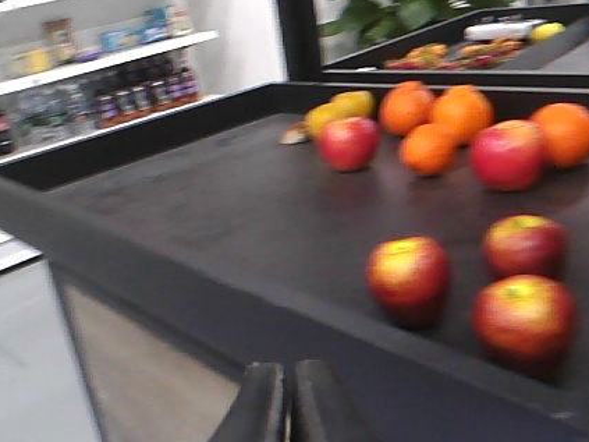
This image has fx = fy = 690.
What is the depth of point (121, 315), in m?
1.104
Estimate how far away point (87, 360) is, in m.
1.352
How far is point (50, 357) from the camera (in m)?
2.164
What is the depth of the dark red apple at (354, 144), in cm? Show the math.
Actual size: about 9.9 cm
Edges: (316, 144), (378, 144)
Size in pixels = 378 - 316 = 62 px
Distance = focal length * actual size / size in pixels = 690 * 9.9 / 62 = 110.2 cm
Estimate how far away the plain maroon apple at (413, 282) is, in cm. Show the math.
Actual size: about 7.2 cm
Edges: (368, 282), (449, 282)
Size in pixels = 449 - 368 = 81 px
Distance = focal length * actual size / size in pixels = 690 * 7.2 / 81 = 61.3 cm
